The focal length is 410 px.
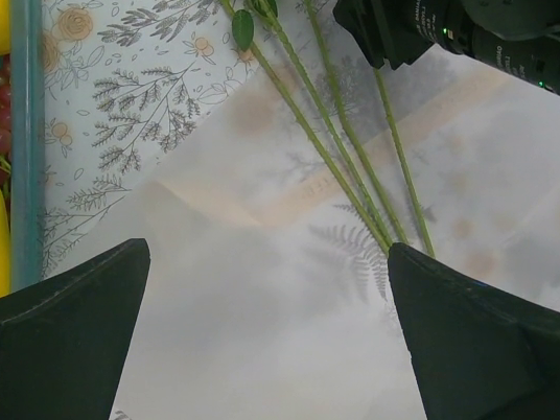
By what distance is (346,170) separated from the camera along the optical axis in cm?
36.4

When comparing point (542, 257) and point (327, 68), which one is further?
point (542, 257)

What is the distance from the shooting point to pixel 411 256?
0.421 feet

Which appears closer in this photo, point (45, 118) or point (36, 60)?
point (36, 60)

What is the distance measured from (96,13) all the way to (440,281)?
34.6 centimetres

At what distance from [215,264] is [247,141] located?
0.362 feet

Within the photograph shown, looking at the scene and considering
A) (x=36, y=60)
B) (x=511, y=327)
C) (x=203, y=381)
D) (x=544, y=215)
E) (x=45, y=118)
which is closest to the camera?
(x=511, y=327)

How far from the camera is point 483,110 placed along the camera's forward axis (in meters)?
0.374

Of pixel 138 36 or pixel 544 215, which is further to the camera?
pixel 544 215

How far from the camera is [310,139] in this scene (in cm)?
35.8

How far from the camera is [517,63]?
0.201 meters

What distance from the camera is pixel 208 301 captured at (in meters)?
0.360

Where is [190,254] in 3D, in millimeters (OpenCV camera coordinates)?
(-77, 38, 355)

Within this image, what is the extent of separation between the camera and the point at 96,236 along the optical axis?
34.5cm

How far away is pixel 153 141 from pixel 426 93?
24.5cm

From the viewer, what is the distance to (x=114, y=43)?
0.333 m

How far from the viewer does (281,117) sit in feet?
1.162

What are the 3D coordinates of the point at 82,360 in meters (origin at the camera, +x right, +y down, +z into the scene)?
(-0.048, 0.037, 0.099)

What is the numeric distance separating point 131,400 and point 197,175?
208 millimetres

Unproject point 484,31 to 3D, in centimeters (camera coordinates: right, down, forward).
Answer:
(10.3, -9.0, 20.5)

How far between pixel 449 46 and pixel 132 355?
34.0cm

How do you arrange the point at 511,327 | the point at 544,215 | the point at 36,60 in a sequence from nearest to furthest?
the point at 511,327, the point at 36,60, the point at 544,215

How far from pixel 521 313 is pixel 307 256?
0.936ft
